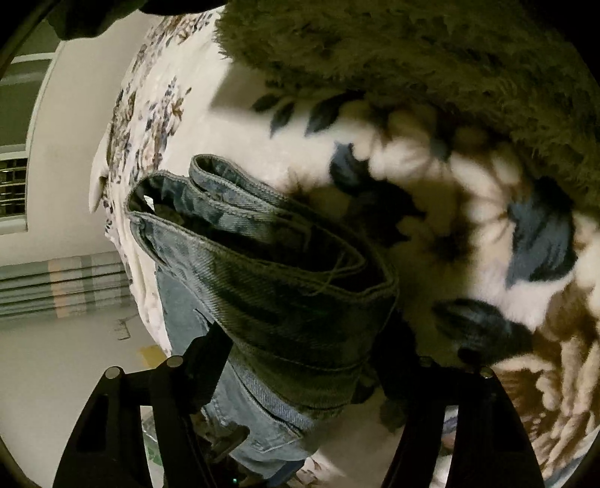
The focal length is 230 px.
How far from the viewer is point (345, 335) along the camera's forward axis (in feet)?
0.264

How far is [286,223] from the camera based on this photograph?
10.8 centimetres

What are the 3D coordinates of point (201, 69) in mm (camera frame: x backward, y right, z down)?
(-189, -113, -218)

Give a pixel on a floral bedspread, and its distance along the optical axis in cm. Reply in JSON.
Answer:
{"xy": [413, 180], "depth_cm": 8.7}

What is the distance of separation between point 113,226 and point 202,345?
82.1 centimetres

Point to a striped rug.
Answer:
(64, 285)

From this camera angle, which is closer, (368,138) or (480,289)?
(480,289)

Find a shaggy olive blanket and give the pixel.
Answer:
(431,56)

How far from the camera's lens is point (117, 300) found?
1278 mm

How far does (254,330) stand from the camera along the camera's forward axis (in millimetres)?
86

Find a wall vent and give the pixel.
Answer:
(13, 188)

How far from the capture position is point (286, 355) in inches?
3.40

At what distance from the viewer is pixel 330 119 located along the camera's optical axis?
10.7 centimetres

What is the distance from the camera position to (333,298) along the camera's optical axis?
0.246 ft

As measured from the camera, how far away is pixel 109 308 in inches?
47.99

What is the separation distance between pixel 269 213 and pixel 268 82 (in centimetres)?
10.3

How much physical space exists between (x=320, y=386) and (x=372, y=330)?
3.5cm

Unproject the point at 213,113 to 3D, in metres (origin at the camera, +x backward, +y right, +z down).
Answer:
(-0.170, -0.075, -0.126)

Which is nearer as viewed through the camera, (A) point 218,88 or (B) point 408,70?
(B) point 408,70

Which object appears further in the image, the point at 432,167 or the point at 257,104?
the point at 257,104

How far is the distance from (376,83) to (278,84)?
7.3 centimetres
